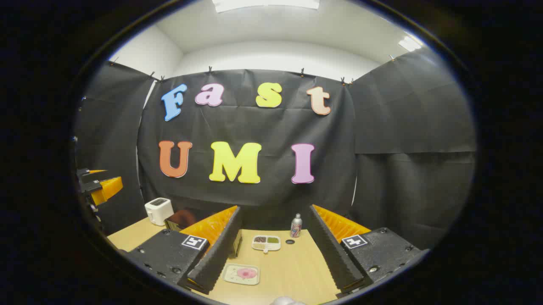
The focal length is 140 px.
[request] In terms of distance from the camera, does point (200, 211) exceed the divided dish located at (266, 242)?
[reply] Yes.
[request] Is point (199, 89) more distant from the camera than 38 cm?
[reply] Yes.
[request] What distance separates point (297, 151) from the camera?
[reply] Roughly 96.6 cm.
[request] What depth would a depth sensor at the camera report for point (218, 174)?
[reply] Roughly 88.0 cm.
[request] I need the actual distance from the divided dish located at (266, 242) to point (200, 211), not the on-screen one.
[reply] Roughly 50.1 cm.
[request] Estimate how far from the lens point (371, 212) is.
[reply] Roughly 70.2 cm.
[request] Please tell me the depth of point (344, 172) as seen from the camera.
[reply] Roughly 98.2 cm.
